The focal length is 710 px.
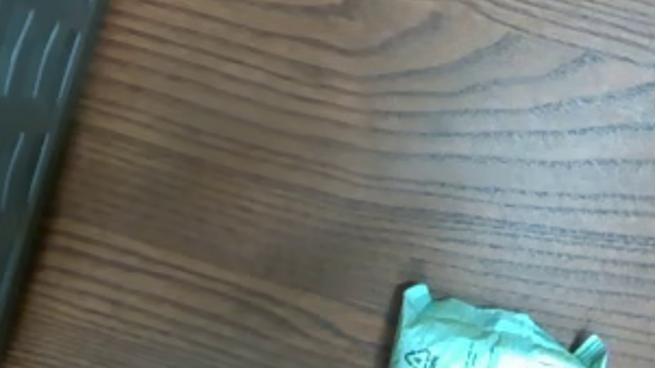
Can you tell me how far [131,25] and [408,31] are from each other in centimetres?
11.2

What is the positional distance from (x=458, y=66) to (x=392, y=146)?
0.133 feet

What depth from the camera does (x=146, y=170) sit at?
28.7 cm

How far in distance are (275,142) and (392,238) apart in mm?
60

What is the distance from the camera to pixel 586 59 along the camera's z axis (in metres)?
0.28

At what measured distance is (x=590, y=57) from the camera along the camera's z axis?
27.5cm

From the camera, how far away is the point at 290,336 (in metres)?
0.29

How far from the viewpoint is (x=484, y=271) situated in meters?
0.28

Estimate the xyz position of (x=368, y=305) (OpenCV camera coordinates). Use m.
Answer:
(0.016, 0.049, 0.284)

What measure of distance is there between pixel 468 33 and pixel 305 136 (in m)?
0.08

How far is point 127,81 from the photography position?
0.941 ft

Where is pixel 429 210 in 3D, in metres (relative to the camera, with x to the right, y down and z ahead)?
(0.040, 0.010, 0.281)

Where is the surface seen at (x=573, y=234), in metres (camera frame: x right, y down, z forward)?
(0.096, 0.020, 0.278)

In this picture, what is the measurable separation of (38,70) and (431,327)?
16.6cm

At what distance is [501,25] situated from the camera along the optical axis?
0.909 ft

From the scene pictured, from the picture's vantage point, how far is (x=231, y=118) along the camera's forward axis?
0.934 feet

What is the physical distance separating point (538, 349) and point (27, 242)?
0.659 feet

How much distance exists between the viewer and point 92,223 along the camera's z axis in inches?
11.40
